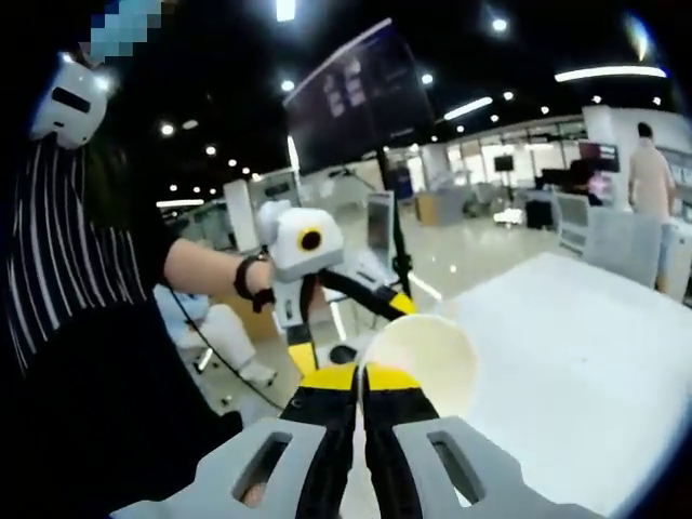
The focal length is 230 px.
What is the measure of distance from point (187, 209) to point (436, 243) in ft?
18.943

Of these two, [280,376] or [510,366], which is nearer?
[510,366]

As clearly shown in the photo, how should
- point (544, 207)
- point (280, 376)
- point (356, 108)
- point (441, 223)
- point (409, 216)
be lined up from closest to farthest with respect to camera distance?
point (356, 108) → point (280, 376) → point (544, 207) → point (441, 223) → point (409, 216)

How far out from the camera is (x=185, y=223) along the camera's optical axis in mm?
4498

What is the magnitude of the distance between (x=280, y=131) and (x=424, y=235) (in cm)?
353.9

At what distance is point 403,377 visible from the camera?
96 millimetres

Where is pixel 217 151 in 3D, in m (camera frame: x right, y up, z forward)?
(-2.734, 2.187, 3.480)

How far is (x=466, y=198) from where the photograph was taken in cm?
452.9

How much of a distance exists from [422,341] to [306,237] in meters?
0.141

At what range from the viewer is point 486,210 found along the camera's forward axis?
175.36 inches

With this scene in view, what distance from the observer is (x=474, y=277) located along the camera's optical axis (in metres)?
2.591

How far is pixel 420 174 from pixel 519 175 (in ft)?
7.875

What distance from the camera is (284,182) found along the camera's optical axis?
5.254 metres

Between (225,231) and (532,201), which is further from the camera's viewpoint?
(225,231)

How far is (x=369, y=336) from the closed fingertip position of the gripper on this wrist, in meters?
0.554

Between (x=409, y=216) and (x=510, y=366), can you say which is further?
(x=409, y=216)

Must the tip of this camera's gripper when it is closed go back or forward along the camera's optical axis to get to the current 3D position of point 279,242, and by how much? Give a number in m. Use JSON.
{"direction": "forward", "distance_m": 0.086}

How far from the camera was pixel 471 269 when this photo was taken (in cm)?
279.4

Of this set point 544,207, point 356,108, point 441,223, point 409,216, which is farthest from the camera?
point 409,216

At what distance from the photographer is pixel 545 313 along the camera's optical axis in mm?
511

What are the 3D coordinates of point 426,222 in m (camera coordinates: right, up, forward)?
(1.511, 0.920, 4.859)

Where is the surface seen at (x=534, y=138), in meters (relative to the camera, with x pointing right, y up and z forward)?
(3.730, 2.642, 3.218)

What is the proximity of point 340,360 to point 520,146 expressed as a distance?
540.3cm

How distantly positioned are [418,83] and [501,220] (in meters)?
4.796

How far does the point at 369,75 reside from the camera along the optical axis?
1.424ft

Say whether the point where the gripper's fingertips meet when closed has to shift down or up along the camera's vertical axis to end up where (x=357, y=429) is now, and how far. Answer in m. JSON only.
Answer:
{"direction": "down", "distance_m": 0.266}

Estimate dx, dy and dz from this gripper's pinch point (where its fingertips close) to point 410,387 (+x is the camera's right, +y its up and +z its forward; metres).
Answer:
(0.012, 0.001, -0.039)
